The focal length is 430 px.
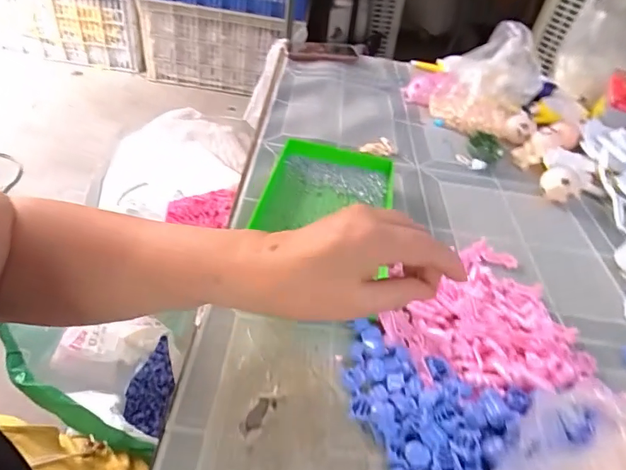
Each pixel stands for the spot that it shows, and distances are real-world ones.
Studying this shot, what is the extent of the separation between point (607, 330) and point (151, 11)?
2244mm

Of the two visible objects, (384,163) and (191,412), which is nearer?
(191,412)

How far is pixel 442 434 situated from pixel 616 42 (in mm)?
847

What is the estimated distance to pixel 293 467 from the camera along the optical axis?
326 millimetres

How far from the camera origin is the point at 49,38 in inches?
86.72

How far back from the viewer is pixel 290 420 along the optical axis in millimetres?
348

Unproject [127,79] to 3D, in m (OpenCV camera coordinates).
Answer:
(-1.005, -0.841, 2.264)

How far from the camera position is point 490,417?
0.35 metres

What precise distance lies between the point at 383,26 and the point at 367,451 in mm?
2366

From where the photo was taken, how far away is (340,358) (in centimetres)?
39.2

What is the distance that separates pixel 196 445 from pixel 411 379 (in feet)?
0.57

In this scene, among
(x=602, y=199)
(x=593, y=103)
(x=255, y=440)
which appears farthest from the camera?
(x=593, y=103)

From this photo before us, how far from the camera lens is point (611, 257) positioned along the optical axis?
1.800 ft

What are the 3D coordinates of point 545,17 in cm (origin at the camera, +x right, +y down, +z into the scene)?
(110.2, -103.1, 201.6)

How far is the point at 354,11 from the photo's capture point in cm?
214.8

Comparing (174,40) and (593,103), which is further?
(174,40)

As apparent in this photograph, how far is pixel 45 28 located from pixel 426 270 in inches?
102.76

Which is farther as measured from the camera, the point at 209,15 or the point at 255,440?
the point at 209,15

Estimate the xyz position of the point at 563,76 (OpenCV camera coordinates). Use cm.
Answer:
(49.5, -31.4, 85.0)

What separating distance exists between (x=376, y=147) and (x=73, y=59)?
229.7 cm

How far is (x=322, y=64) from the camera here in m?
0.88

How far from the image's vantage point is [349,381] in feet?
1.22

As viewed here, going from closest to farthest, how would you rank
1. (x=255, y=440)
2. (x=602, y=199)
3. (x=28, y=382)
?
(x=255, y=440)
(x=28, y=382)
(x=602, y=199)
